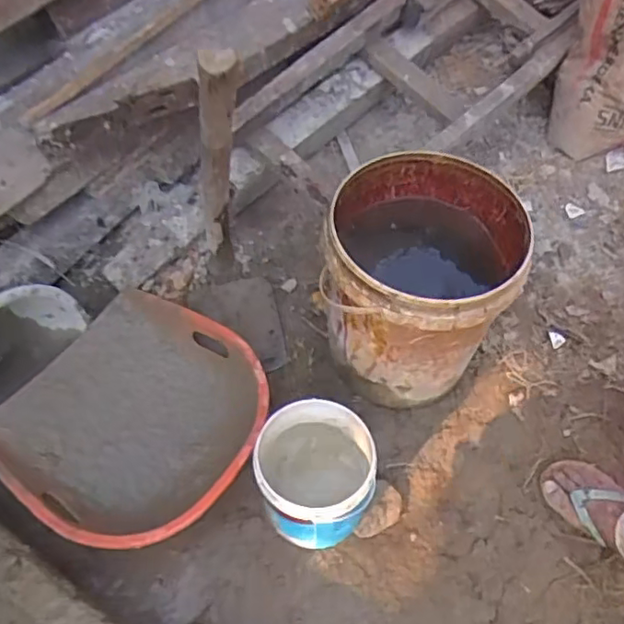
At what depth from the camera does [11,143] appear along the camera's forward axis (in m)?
1.097

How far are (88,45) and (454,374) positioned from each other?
92.1 centimetres

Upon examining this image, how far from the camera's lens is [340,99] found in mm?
1381

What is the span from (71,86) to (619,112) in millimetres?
1168

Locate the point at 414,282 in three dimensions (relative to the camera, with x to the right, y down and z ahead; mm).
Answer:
(168, -49, 1001)

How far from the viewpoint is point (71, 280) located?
1.280 meters

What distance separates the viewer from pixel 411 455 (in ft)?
3.584

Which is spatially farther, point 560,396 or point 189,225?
point 189,225

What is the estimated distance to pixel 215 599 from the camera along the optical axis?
37.32 inches

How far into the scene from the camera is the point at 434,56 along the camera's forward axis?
1.637 m

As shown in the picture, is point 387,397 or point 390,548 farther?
point 387,397

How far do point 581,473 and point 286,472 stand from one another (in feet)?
1.673

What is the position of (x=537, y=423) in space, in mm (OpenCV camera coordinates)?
(411, 204, 1118)

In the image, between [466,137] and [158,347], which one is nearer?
[158,347]

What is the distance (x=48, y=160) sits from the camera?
115.1cm

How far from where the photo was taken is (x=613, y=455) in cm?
107.0

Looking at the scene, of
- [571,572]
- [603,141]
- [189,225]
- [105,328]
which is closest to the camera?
[571,572]

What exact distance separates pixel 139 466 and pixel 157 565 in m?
0.167

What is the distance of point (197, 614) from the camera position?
0.935 m

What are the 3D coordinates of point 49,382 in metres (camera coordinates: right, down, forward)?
(-0.468, 0.125, 1.091)

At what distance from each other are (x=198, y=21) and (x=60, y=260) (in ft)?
1.925

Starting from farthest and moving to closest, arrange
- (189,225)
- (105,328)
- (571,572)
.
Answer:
1. (189,225)
2. (105,328)
3. (571,572)

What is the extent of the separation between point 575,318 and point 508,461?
354mm
